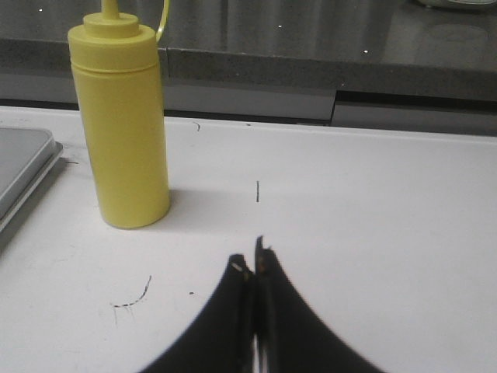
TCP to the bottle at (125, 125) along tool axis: 18 centimeters.
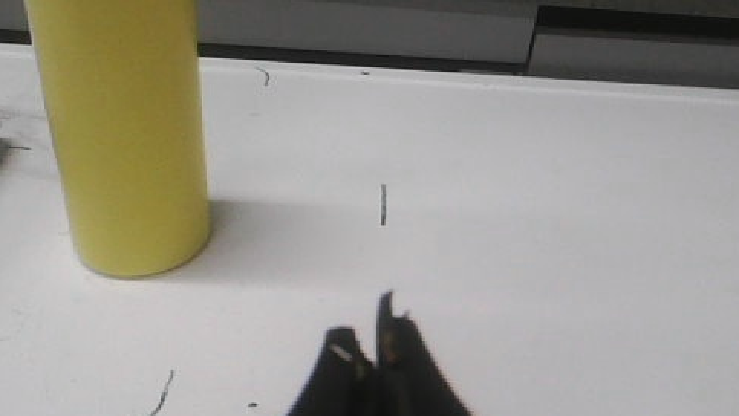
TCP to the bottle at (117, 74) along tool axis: 18 centimeters.
